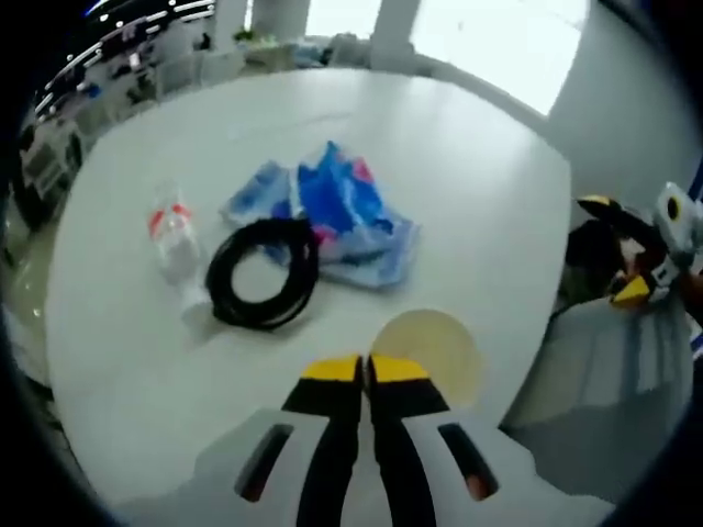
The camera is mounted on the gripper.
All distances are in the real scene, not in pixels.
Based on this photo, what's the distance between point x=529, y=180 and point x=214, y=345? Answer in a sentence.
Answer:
The vector from point x=529, y=180 to point x=214, y=345 has a length of 76.5 centimetres.
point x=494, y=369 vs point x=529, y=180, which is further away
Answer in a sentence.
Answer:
From the camera's viewpoint, the farther of point x=494, y=369 and point x=529, y=180 is point x=529, y=180.
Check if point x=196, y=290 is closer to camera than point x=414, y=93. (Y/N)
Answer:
Y
